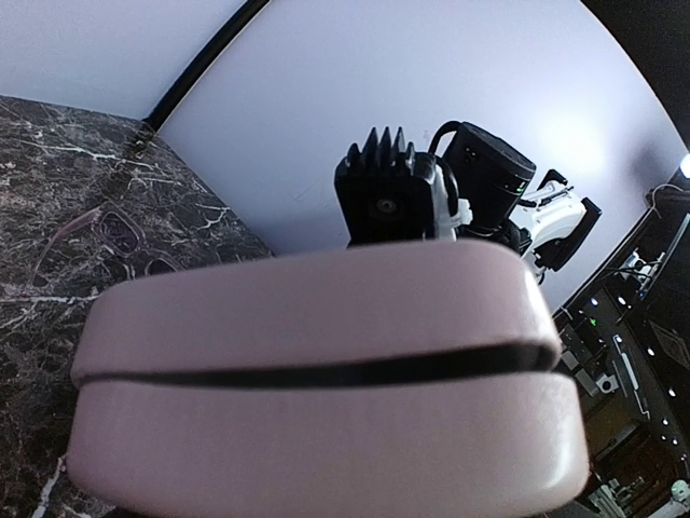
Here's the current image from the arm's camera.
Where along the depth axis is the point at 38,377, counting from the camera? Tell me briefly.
Around 196 mm.
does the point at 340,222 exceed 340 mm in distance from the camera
Yes.
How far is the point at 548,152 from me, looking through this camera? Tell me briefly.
Looks like 696 mm.
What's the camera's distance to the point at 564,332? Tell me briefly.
Around 739 mm.
